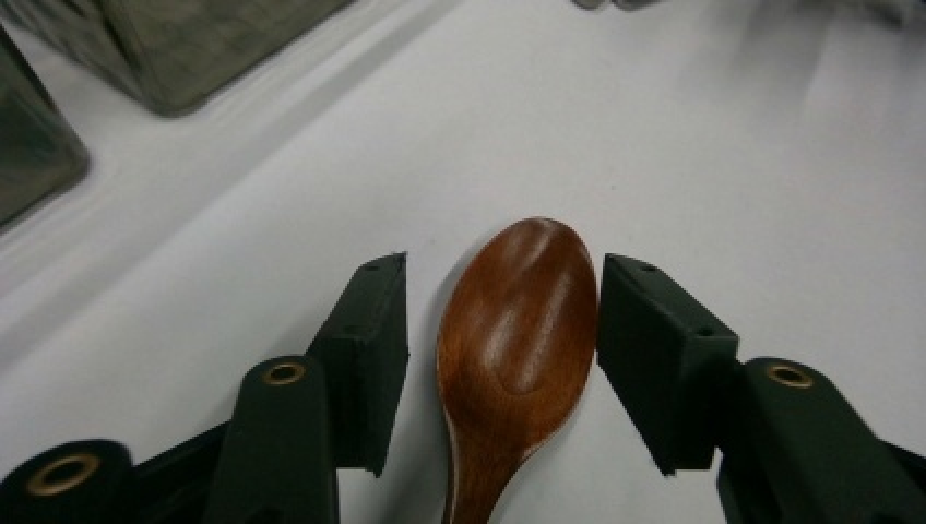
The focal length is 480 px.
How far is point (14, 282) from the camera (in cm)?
12.1
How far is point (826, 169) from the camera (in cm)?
20.4
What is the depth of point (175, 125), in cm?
15.3
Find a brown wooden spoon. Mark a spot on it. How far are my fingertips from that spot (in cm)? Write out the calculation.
Where the fingertips would meet: at (503, 293), depth ≈ 11.4 cm
Brown wooden spoon: at (520, 328), depth ≈ 10.9 cm
Forward = object depth − fingertip depth = 10.9 − 11.4 = -0.5 cm
Right of the fingertips ≈ 0.4 cm
Down from the fingertips ≈ 0.8 cm
Distance = √(forward² + right² + down²) = √((-0.5)² + 0.4² + 0.8²) = 1.0 cm
